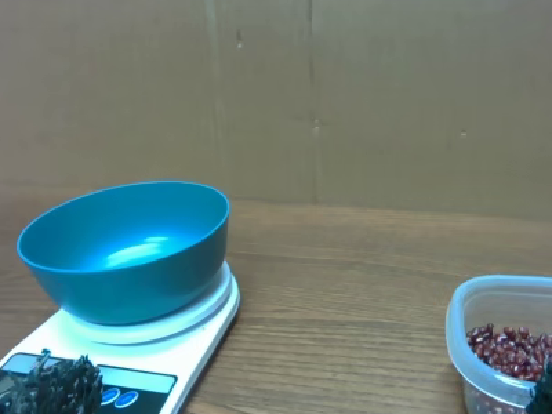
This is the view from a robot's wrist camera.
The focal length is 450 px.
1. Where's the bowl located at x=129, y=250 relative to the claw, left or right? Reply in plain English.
In this image, the bowl located at x=129, y=250 sits on the gripper's left.
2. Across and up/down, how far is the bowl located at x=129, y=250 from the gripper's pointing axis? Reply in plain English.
In gripper coordinates, pointing the fingers straight at the bowl located at x=129, y=250 calls for a shift of 7.5 inches left and 5.5 inches down.
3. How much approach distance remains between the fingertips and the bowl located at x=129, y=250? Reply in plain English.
The approach depth from the fingertips to the bowl located at x=129, y=250 is about 12.5 inches.
